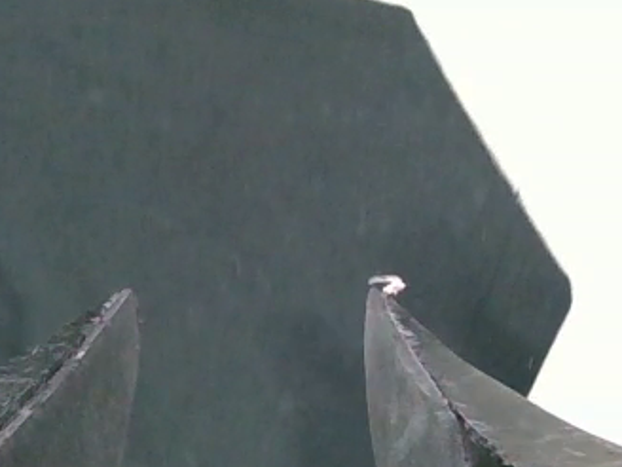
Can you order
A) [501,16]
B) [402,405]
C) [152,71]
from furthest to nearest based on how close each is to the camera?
[152,71]
[501,16]
[402,405]

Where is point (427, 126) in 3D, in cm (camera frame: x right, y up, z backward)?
(3.4, 3.1, -21.8)

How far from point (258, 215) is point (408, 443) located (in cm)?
14.1

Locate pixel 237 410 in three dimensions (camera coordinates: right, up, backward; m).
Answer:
(-0.024, -0.059, -0.248)

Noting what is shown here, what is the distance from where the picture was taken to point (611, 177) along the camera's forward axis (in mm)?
210

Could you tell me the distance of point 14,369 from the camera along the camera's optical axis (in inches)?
4.04

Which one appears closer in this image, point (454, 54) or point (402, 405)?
point (402, 405)

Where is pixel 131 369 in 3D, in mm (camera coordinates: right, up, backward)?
(-35, -26, -143)

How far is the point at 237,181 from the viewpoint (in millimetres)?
232

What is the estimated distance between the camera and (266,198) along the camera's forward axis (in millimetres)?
232

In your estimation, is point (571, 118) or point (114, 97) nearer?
point (571, 118)

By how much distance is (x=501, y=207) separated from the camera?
0.22 m

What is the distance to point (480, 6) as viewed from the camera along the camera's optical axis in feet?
0.68

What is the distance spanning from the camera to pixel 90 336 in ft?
0.38

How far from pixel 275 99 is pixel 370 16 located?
0.04 m

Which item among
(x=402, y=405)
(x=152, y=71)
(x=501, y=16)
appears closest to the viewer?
(x=402, y=405)

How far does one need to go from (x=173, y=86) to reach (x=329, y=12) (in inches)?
2.10

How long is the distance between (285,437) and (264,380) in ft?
0.07

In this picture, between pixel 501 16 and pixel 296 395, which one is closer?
pixel 501 16

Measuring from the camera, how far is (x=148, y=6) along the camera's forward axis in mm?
227

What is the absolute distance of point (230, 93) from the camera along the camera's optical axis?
0.23m

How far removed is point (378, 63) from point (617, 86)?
0.215ft

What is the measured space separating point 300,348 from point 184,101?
8.6 cm
